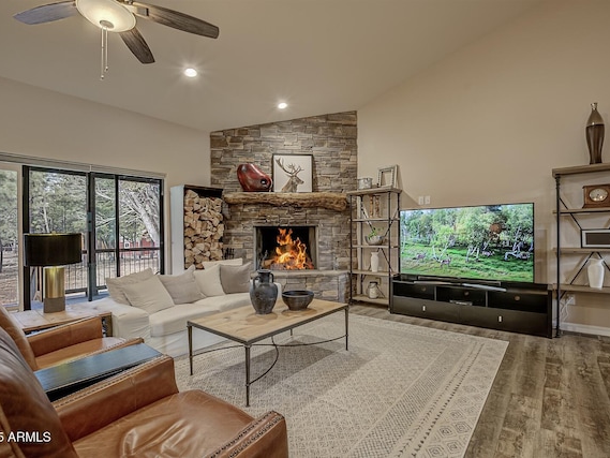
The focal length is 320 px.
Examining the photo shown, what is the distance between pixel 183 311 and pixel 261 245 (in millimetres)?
2478

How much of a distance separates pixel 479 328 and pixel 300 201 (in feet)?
9.97

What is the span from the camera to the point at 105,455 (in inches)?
46.7

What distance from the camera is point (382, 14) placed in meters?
3.32

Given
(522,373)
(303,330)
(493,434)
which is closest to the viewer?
(493,434)

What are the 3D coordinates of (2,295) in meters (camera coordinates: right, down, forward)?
(-3.24, 0.71, 3.58)

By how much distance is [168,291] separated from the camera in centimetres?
345

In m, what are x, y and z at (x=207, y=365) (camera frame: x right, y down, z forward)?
(-0.85, 1.19, 2.84)

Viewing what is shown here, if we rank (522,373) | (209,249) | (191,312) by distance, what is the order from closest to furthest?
(522,373)
(191,312)
(209,249)

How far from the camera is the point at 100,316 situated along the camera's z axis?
8.22ft

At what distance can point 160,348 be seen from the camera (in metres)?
2.92

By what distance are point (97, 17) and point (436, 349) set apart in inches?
148

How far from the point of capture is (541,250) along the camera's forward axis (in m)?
3.75

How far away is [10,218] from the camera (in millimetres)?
3642

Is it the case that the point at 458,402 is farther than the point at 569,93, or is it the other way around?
the point at 569,93

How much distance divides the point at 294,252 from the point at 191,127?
8.78 ft

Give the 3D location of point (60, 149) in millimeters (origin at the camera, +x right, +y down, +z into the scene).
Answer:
(-2917, -949, 3953)

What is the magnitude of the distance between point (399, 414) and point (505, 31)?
15.0 ft

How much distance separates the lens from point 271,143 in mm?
5461

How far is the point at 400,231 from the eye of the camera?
183 inches

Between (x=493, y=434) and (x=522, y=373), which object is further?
(x=522, y=373)

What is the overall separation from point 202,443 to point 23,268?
371cm

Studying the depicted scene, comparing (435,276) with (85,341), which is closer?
(85,341)
